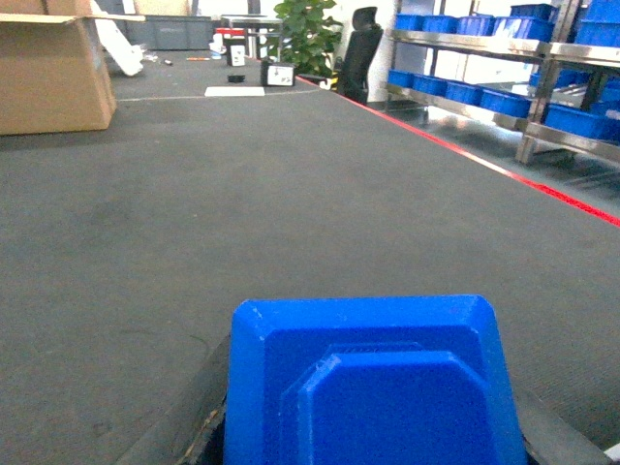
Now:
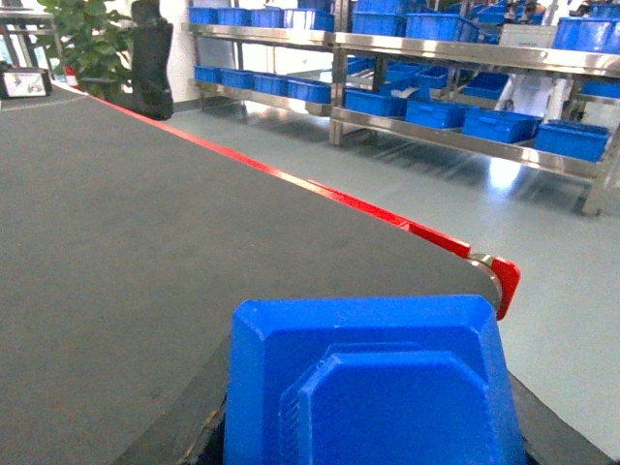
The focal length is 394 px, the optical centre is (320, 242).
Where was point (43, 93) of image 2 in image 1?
[290, 83]
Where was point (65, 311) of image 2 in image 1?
[359, 245]
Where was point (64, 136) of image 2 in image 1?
[314, 118]
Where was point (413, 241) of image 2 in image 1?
out of view
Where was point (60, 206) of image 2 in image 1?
[329, 171]
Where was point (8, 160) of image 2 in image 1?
[280, 132]
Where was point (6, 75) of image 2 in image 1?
[270, 67]
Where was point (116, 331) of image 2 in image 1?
[402, 267]
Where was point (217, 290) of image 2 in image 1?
[475, 257]
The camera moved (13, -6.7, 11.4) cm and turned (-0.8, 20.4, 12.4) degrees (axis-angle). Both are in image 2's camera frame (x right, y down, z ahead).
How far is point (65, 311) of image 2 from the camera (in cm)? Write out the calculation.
In image 1: (359, 245)
Lens distortion: small
With the camera's turn undone = (359, 245) rotated by (0.8, -20.4, -12.4) degrees = (217, 246)
Disparity in x = 217 - 65 = 152 px
Pixels from centre = 217 - 320 = -103 px
Depth = (focal length · move right - pixels from centre · move ahead) / disparity = (394 · 13 - (-103) · 11.4) / 152 = (5122 - (-1174.2)) / 152 = 6296.2 / 152 = 41.4 cm
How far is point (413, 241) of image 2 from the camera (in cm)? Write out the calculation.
In image 1: out of view, so can't triangulate
Estimated depth ≈ 56.1 cm
